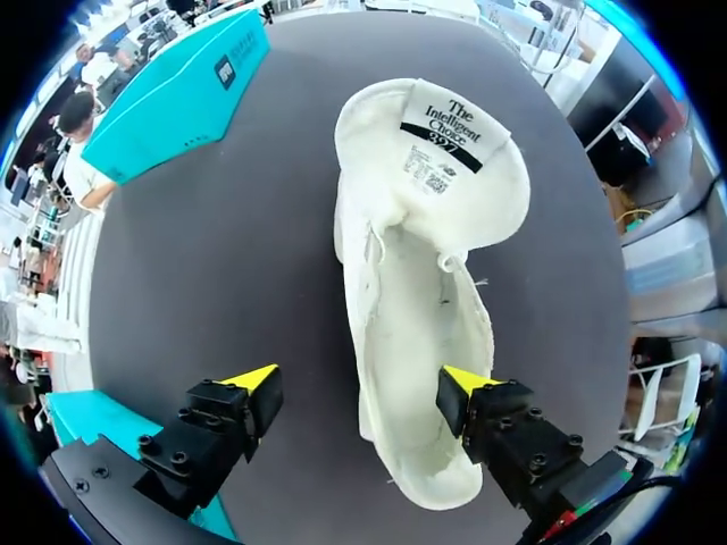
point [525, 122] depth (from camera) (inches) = 10.4
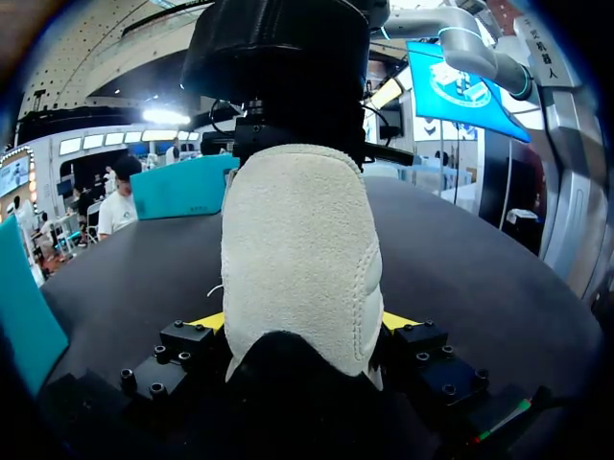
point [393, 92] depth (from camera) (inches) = 162.2
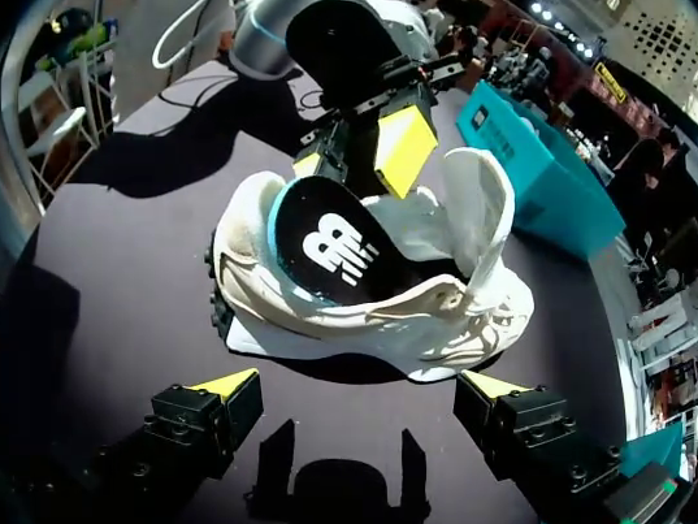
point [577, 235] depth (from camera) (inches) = 15.2
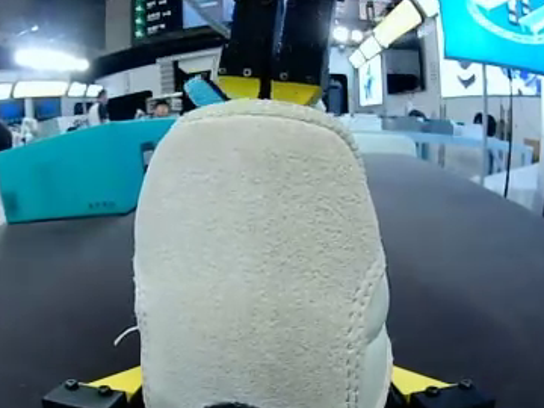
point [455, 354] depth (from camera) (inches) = 5.7
